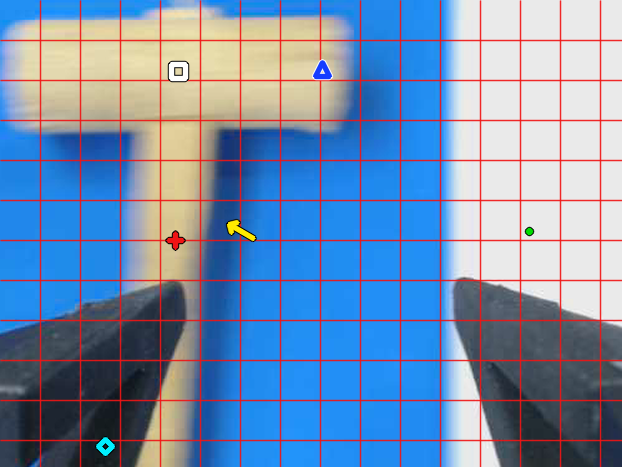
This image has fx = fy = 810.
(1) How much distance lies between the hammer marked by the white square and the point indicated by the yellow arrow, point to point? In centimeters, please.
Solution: Close to 5.8cm.
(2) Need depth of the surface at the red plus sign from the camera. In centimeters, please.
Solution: Depth: 28.2cm.
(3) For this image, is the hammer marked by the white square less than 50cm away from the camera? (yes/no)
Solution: yes
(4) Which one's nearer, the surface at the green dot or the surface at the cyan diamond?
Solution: The surface at the cyan diamond is in front.
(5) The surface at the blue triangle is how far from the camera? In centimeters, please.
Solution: Estimated at 28.9cm.
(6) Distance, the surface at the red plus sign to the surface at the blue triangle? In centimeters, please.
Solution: I'd say 8.0cm.
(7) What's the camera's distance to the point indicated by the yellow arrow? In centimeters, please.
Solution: The point indicated by the yellow arrow sits about 29.9cm away.
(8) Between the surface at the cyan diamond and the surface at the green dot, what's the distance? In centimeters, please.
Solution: Around 20.6cm, point to point.
